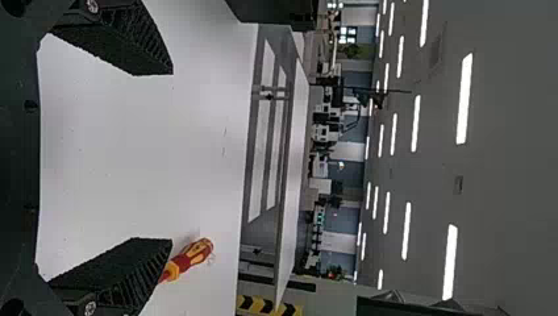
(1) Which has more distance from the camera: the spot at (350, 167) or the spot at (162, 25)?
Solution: It's the spot at (350, 167).
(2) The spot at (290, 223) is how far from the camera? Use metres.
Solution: It's 1.54 m away.
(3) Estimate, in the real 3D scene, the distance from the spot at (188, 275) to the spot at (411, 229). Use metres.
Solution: 6.57 m
